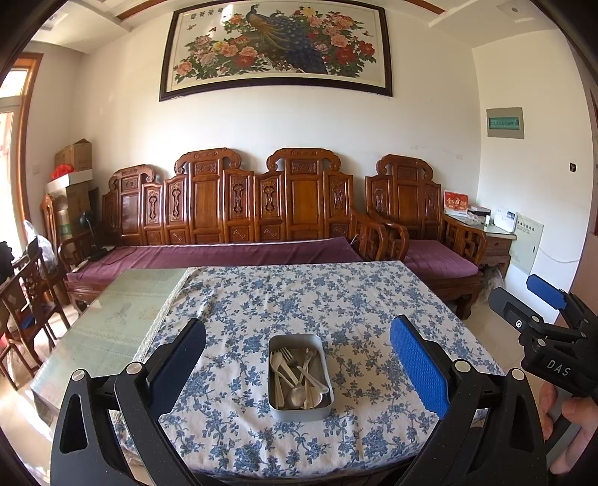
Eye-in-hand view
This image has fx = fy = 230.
real distance the blue floral tablecloth at 336,299 to the grey metal tray at 300,411 (centimetres) ... 46
the armchair at 422,224 z-depth (centimetres) ... 166
d(the carved wooden sofa at 232,209, the armchair at 422,224) (centimetres) ... 148
range to the carved wooden sofa at 232,209 (centimetres) ... 156
the grey metal tray at 300,411 distance to camera (centimetres) ... 34
depth reading for pixel 141,246 (centimetres) ... 153
the blue floral tablecloth at 336,299 distance from lens (centimetres) ... 76
pixel 299,433 z-depth (centimetres) ... 34
